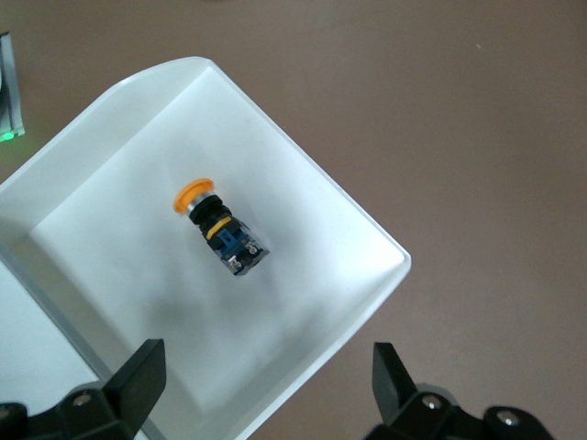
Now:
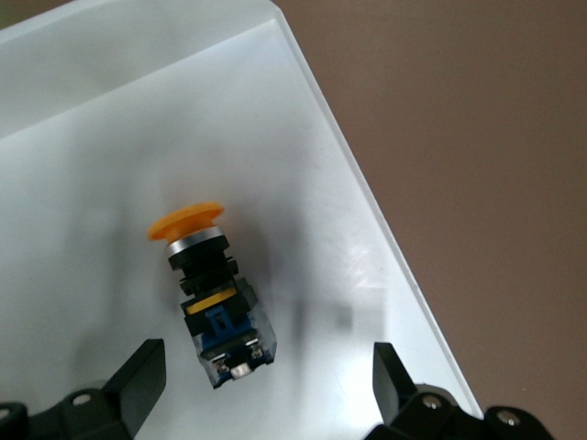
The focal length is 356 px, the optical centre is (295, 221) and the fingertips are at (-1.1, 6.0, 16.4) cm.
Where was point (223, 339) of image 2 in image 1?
[231, 246]
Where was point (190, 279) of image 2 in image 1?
[203, 222]
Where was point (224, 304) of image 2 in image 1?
[226, 226]
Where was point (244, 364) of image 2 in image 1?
[248, 257]
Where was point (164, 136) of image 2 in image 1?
[166, 155]
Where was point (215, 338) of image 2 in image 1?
[226, 247]
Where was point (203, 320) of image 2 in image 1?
[217, 239]
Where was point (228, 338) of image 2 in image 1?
[234, 245]
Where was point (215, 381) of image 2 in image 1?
[235, 271]
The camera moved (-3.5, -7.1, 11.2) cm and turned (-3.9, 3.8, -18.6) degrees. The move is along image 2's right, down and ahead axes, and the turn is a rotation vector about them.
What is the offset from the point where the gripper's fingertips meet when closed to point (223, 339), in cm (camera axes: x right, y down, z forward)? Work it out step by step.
Match in image 1: (231, 246)
Lens distortion: small
Corrected for the turn = (231, 246) rotated by (3.9, -3.8, 18.6) degrees = (206, 196)
Shift in y = 196 - 339 = -143 px
Pixels from centre = 196 - 221 = -25 px
Depth = (focal length · move down - pixels from centre · move ahead) / shift = (356 · (-7.1) - (-25) · 11.2) / (-143) = (-2527.6 - (-280)) / (-143) = -2247.6 / (-143) = 15.7 cm
Right of the camera = (x - centre x) · depth / focal length = (223 - 295) · 15.7 / 356 = -3.2 cm
Down from the camera = (y - centre y) · depth / focal length = (339 - 221) · 15.7 / 356 = 5.2 cm
From the fingertips = (right, down, depth) - fingertips = (-3.2, 5.2, 15.7) - (-1.1, 6.0, 16.4) = (-2.1, -0.8, -0.7) cm
Between the fingers? maybe
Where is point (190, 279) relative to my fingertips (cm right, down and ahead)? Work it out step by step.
Match in image 1: (203, 222)
Lens distortion: small
Corrected for the turn = (203, 222) rotated by (3.9, -3.8, 18.6) degrees = (186, 164)
Shift in y = 164 - 279 = -115 px
Pixels from centre = 164 - 221 = -57 px
Depth = (focal length · move down - pixels from centre · move ahead) / shift = (356 · (-7.1) - (-57) · 11.2) / (-115) = (-2527.6 - (-638.4)) / (-115) = -1889.2 / (-115) = 16.4 cm
Right of the camera = (x - centre x) · depth / focal length = (190 - 295) · 16.4 / 356 = -4.8 cm
Down from the camera = (y - centre y) · depth / focal length = (279 - 221) · 16.4 / 356 = 2.7 cm
From the fingertips = (right, down, depth) - fingertips = (-4.8, 2.7, 16.4) - (-1.1, 6.0, 16.4) = (-3.7, -3.3, 0.0) cm
Between the fingers? no
